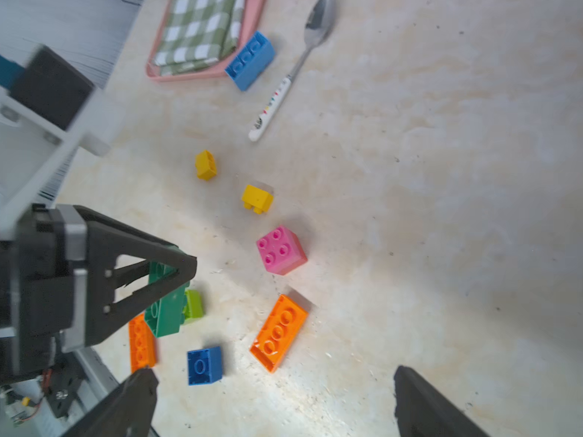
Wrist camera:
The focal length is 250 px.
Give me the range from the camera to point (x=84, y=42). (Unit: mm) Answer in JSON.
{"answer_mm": 492}
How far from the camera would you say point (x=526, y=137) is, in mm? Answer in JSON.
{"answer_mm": 215}
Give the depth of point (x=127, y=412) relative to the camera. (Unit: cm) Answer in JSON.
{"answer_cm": 7.0}
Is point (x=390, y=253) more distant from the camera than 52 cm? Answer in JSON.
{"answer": false}
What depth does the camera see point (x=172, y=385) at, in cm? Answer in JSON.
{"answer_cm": 27.6}
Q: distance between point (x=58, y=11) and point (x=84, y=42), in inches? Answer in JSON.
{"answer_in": 2.0}
